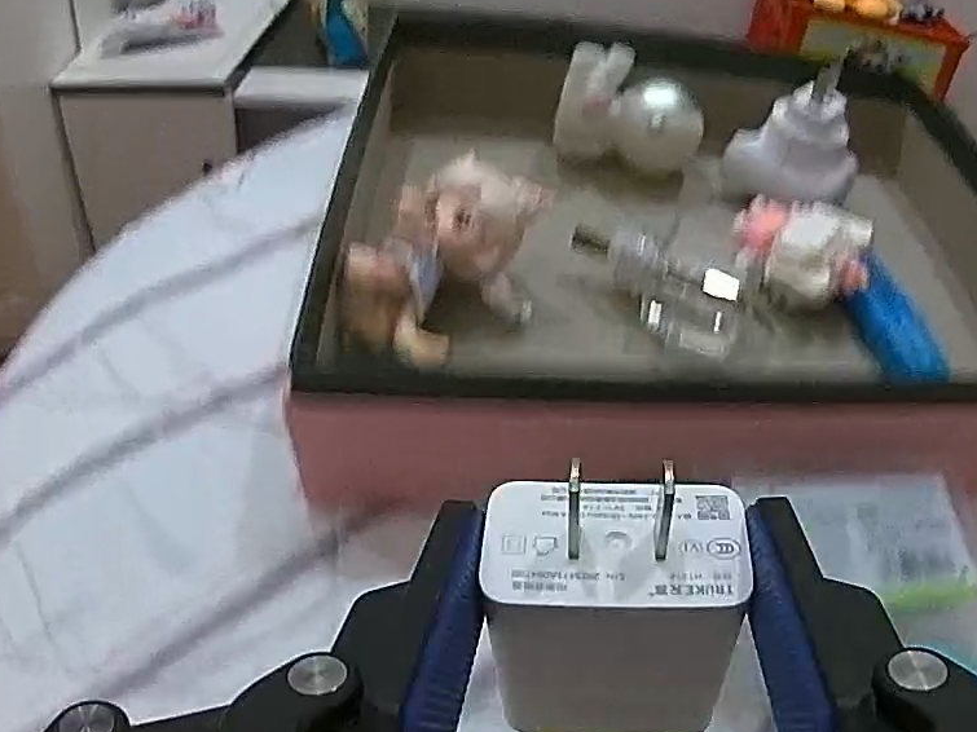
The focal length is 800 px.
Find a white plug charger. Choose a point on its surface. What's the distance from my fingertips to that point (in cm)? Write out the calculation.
Where the fingertips would meet: at (606, 524), depth ≈ 13.1 cm
White plug charger: at (615, 611), depth ≈ 9.5 cm
Ahead = object depth - fingertip depth = 9.5 - 13.1 = -3.6 cm
Right of the fingertips ≈ 0.1 cm
Down from the fingertips ≈ 0.2 cm
Total distance = sqrt(ahead^2 + right^2 + down^2) = sqrt((-3.6)^2 + 0.1^2 + 0.2^2) = 3.6 cm
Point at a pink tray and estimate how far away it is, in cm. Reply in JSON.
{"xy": [692, 423], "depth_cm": 21.4}
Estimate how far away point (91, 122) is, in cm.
96.3
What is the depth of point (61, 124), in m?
0.97
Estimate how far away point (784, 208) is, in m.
0.33
